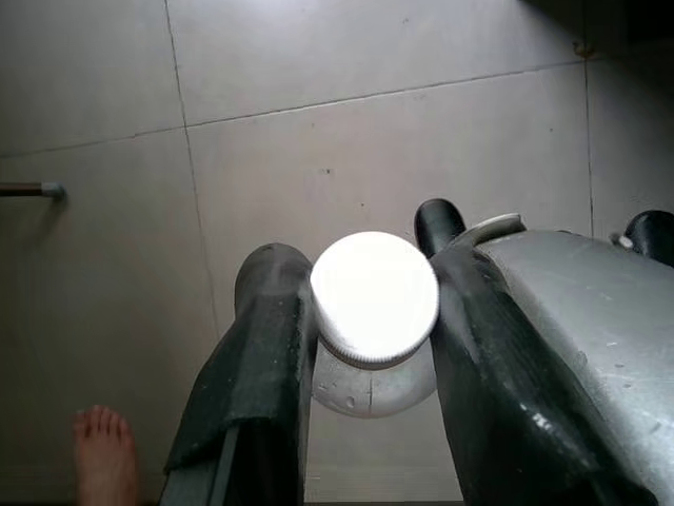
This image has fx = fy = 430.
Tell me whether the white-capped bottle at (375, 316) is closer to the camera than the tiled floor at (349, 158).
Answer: yes
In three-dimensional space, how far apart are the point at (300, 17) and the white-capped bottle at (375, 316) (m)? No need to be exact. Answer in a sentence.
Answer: The vector from the point at (300, 17) to the white-capped bottle at (375, 316) has a length of 0.64 meters.
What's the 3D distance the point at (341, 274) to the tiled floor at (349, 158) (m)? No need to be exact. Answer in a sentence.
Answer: distance from the point at (341, 274) to the tiled floor at (349, 158) is roughly 0.56 meters
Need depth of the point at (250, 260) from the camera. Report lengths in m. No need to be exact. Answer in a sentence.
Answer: Measured from the camera, the point at (250, 260) is 0.10 meters away.
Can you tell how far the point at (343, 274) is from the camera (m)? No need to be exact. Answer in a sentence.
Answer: The camera sees the point at (343, 274) at a depth of 0.09 meters.
